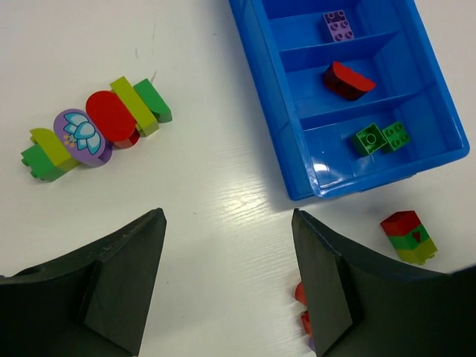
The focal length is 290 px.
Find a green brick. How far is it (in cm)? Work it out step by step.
Pixel: (369, 139)
Edge pixels: (355, 148), (382, 132)
Size in pixels = √((382 - 355)² + (148 - 132)²) = 31 px
Real size ≈ 3.9 cm
Depth = focal length × real size / size in pixels = 290 × 3.9 / 31 = 36.5 cm
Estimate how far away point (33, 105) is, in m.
0.336
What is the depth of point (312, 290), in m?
0.109
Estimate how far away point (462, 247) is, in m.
0.398
